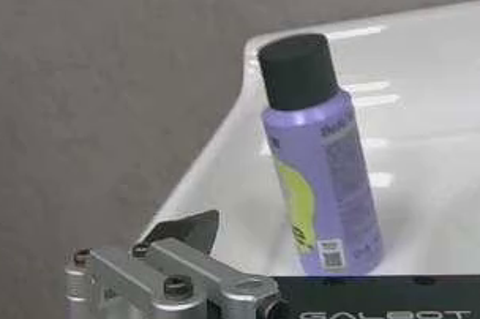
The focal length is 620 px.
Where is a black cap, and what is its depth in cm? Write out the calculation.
Pixel: (299, 73)
Edge pixels: (264, 79), (332, 64)
Size in pixels = sqrt((332 - 264)**2 + (79 - 64)**2) = 70 px
Actual size ~ 3.1 cm
Depth = focal length * actual size / size in pixels = 620 * 3.1 / 70 = 27.5 cm
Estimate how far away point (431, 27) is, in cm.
44.8
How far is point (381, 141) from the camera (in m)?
0.41
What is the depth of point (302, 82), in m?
0.27
